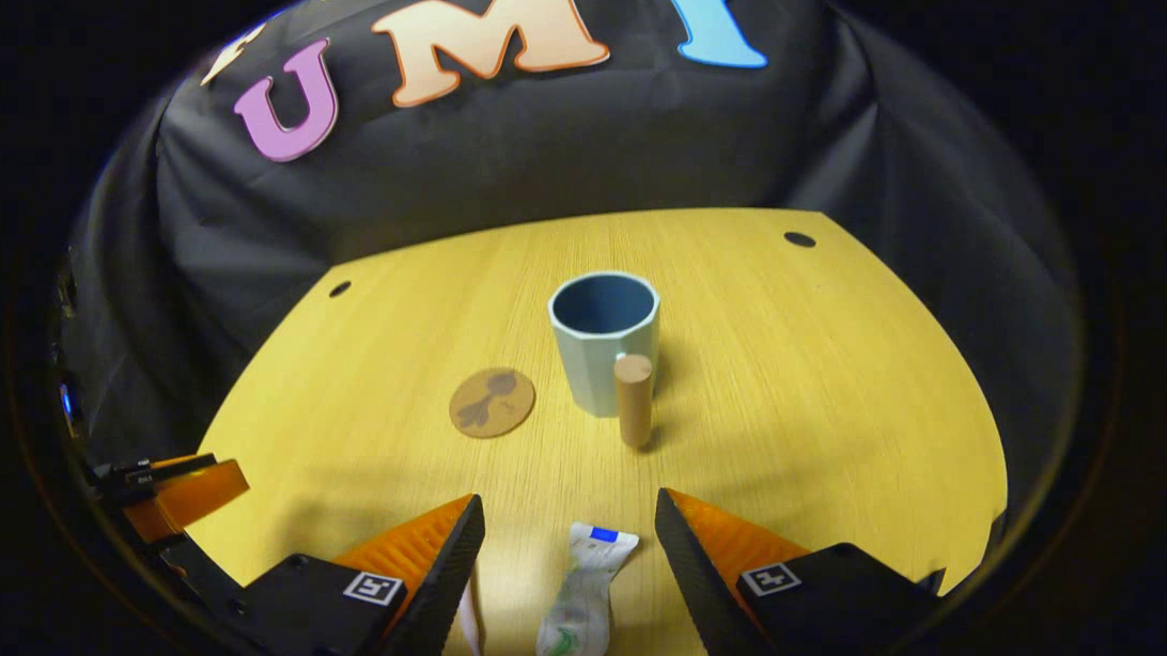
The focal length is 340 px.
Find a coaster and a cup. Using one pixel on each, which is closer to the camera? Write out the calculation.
Coaster: at (492, 402), depth ≈ 30.2 cm
Cup: at (604, 336), depth ≈ 20.4 cm
Depths: 20.4 < 30.2
Answer: cup
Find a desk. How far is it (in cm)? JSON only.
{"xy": [790, 410], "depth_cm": 23.8}
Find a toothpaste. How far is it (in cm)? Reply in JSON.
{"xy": [578, 613], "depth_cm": 15.4}
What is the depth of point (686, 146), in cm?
45.7
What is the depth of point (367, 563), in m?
0.08
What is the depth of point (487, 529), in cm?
21.5
